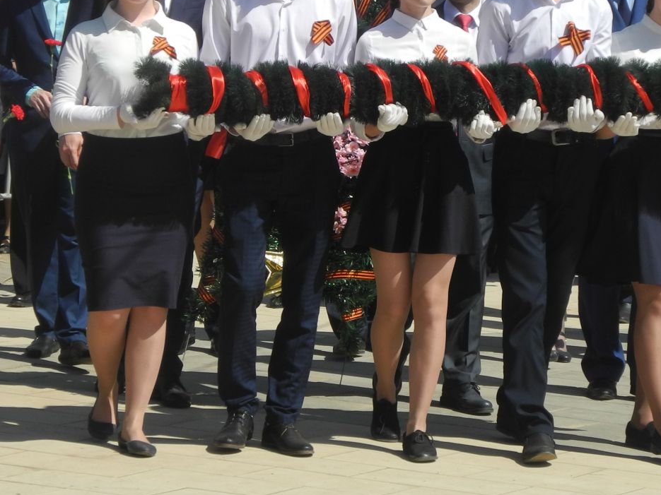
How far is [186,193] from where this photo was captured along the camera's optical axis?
693 cm

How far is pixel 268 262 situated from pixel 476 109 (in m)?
2.54

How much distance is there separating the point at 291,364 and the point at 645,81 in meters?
1.63

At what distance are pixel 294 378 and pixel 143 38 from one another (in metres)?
1.34

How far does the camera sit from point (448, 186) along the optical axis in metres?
6.86

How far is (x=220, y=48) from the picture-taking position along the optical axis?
7066 mm

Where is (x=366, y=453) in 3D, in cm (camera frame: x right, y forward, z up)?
(13, 700, -75)

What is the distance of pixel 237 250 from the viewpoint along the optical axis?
693 cm

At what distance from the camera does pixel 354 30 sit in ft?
23.4

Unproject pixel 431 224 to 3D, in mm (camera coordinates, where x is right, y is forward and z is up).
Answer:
(361, 6884, 83)

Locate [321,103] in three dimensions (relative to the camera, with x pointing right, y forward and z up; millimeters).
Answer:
(-31, 6569, 493)

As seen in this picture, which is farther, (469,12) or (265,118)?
(469,12)

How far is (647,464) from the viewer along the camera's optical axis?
6961mm

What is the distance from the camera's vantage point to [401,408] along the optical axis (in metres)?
8.02

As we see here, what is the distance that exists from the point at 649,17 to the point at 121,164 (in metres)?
2.05

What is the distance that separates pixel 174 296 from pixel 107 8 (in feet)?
3.65

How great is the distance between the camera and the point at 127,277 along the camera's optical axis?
22.4ft

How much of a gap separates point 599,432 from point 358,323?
134 cm

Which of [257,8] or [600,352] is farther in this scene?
[600,352]

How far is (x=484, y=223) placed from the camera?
27.4 feet

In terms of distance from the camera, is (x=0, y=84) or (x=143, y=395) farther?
(x=0, y=84)
